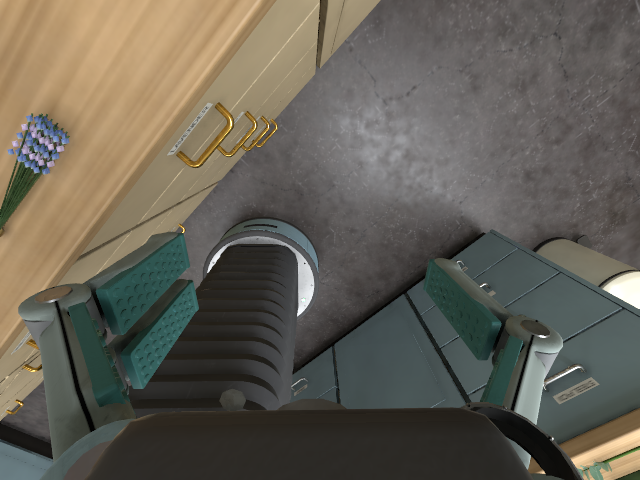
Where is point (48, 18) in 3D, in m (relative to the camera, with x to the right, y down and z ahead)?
(-0.248, -0.203, 0.232)

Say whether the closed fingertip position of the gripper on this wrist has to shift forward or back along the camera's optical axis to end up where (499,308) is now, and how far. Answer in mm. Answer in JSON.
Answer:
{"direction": "back", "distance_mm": 38}

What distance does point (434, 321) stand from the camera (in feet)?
3.463

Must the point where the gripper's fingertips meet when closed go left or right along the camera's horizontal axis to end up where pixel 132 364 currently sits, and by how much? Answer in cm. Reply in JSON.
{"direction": "left", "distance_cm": 6.1}

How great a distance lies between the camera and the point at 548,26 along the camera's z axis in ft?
3.166

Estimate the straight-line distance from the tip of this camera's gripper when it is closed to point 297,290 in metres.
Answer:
0.974

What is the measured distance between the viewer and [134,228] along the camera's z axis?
1.822 ft

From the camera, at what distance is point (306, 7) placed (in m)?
0.373

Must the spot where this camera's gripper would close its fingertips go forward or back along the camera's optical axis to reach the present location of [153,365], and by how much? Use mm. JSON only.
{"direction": "back", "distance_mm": 33}

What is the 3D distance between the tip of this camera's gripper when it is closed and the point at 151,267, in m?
0.069

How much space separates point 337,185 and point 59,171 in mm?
986

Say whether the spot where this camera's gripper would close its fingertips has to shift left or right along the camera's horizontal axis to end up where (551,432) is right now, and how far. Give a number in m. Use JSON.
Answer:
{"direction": "right", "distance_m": 0.561}

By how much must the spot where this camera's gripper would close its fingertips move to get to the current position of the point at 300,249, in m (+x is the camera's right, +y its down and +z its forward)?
(-0.075, 0.022, 0.907)

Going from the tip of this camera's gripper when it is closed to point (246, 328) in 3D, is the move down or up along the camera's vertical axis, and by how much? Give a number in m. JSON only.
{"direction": "down", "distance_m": 0.190}

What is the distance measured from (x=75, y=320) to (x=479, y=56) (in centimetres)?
137.6

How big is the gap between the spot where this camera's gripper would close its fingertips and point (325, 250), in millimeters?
1180

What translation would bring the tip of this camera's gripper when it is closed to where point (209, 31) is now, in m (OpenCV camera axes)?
(-0.100, -0.214, 0.108)

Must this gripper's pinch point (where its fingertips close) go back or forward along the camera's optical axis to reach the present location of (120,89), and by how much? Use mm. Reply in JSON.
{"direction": "forward", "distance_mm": 124}

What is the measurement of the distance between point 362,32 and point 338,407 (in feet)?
4.054

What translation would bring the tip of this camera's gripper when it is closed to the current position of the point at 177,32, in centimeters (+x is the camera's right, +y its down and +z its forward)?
(-13.0, -21.3, 10.7)
